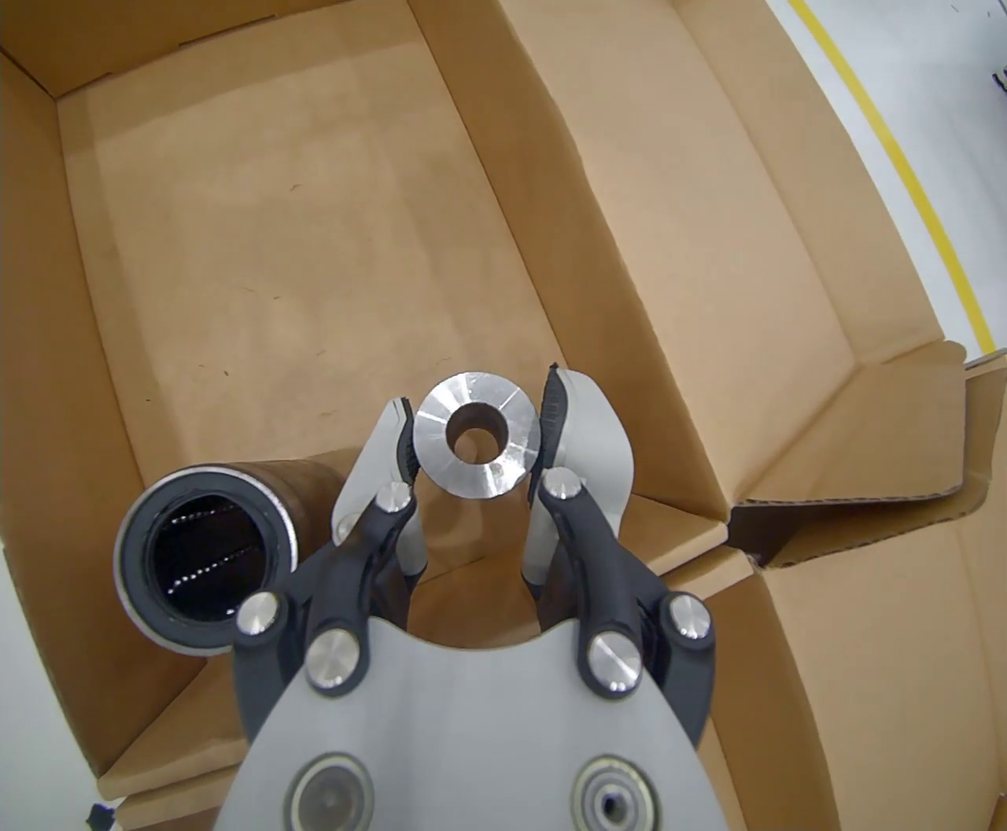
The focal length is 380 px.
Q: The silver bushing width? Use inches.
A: 1.4 in
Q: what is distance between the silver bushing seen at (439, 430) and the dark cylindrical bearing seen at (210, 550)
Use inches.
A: 3.0 in
